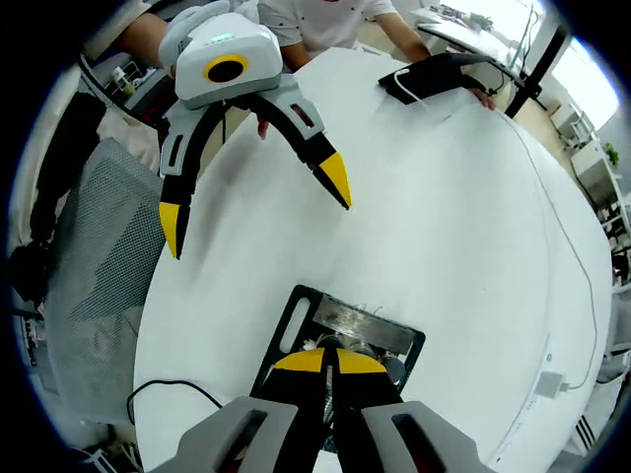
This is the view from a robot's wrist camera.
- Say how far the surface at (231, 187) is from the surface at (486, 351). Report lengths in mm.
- roughly 363 millimeters
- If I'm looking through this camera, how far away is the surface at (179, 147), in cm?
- roughly 11.9 centimeters
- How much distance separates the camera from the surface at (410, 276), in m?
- roughly 0.195 meters
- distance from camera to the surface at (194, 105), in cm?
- roughly 10.6 centimeters
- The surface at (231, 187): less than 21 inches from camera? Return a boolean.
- true
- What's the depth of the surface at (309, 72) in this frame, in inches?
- roughly 11.3 inches
